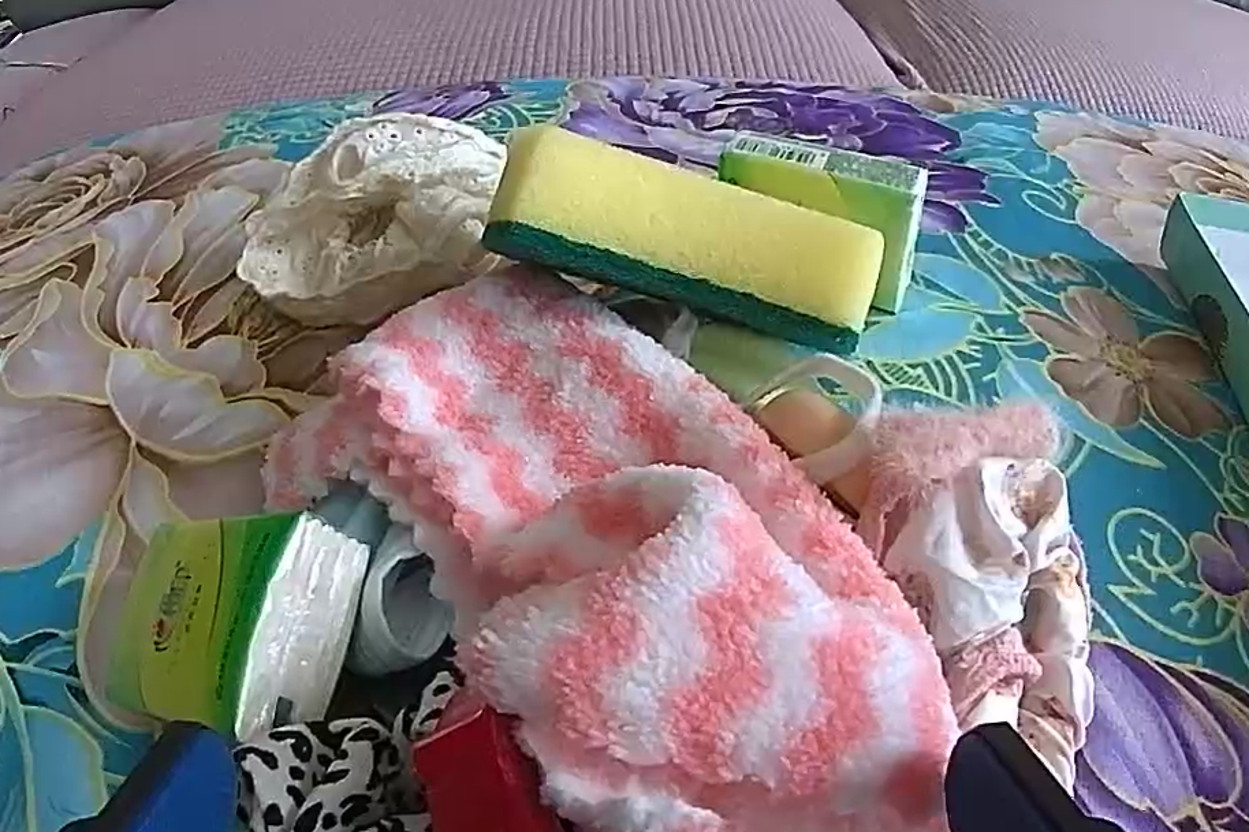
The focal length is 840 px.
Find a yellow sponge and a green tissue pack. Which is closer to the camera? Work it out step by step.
Yellow sponge: pixel (578, 205), depth ≈ 18.9 cm
Green tissue pack: pixel (860, 187), depth ≈ 23.1 cm
Comparison: 18.9 < 23.1
Answer: yellow sponge
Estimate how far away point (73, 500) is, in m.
0.228
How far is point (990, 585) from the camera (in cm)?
14.2
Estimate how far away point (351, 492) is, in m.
0.193
